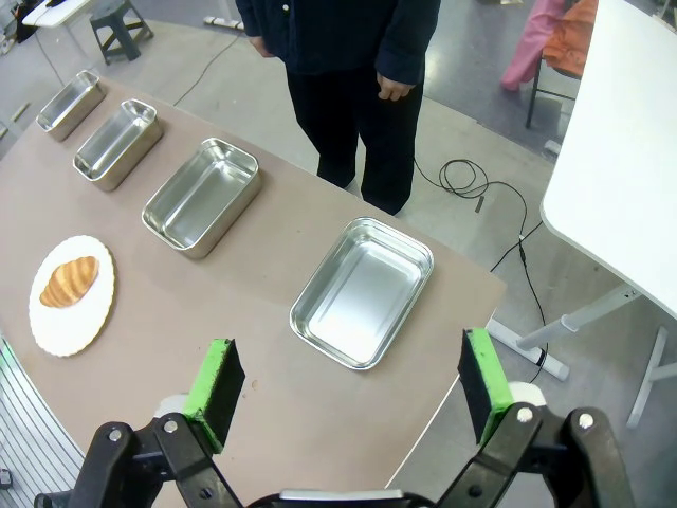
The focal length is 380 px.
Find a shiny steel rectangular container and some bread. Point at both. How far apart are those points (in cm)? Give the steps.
Shiny steel rectangular container: pixel (353, 306), depth ≈ 52.2 cm
Bread: pixel (71, 279), depth ≈ 52.9 cm
Offset across the image ≈ 46.9 cm
Depth offset = 52.9 - 52.2 = 0.7 cm
Distance = √(offset across the image² + depth offset²) = √(46.9² + 0.7²) = 46.9 cm
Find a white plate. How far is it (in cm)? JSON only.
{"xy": [65, 330], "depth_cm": 52.8}
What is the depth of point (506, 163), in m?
1.655
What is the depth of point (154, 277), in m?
0.562
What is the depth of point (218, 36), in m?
2.209
